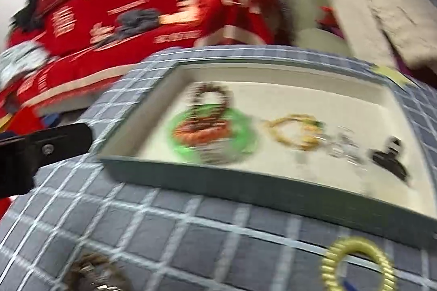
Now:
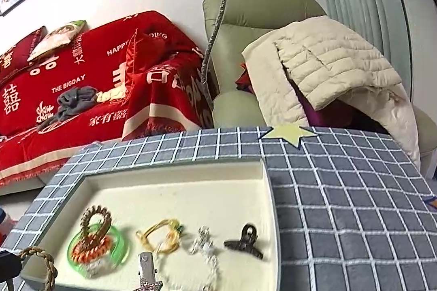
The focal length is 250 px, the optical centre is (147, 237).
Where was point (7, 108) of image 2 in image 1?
[59, 30]
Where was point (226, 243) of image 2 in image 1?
[369, 153]
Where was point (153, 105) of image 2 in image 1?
[230, 27]
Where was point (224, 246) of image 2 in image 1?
[367, 156]
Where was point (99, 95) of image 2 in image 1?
[163, 17]
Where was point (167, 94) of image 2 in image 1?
[245, 19]
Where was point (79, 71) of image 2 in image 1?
out of view
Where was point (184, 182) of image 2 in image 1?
[301, 86]
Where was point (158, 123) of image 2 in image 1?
hidden
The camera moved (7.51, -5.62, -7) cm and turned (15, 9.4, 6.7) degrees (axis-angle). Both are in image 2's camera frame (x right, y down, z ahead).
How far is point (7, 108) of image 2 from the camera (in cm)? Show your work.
In image 1: (59, 30)
Lens distortion: too large to triangulate
Depth: about 173.0 cm
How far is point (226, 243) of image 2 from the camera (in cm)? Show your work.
In image 1: (369, 153)
Lens distortion: too large to triangulate
Depth: about 25.3 cm
